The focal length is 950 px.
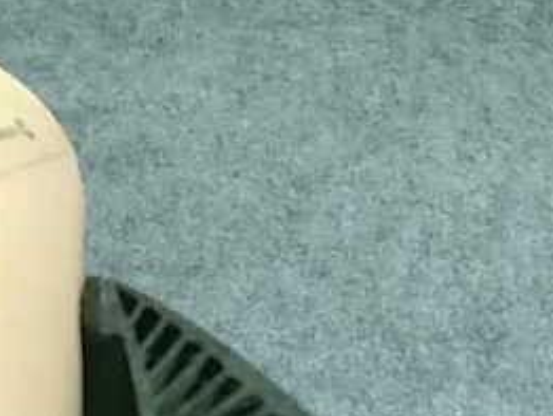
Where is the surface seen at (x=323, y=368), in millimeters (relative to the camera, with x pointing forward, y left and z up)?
(365, -17, -59)

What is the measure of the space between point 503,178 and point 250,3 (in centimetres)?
13.2

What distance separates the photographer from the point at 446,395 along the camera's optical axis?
0.38 metres

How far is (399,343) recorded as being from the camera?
380 millimetres

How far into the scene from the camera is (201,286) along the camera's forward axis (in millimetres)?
356

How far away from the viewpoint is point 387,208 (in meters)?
0.40

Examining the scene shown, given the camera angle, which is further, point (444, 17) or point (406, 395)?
point (444, 17)

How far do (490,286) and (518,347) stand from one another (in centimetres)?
2.5

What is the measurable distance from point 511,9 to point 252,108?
15.1cm

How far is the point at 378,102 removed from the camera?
41.7 centimetres

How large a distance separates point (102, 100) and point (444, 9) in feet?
0.57

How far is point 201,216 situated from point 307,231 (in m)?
0.04

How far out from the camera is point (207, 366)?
0.363 ft

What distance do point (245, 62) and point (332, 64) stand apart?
0.132 feet

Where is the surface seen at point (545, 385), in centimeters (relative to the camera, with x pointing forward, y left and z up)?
(39.7, -10.4, -6.8)

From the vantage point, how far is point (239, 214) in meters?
0.37

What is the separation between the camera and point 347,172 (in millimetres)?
398

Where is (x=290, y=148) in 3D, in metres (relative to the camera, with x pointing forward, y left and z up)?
(0.392, -0.006, 0.024)

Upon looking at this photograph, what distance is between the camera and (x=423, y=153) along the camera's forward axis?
1.365 ft
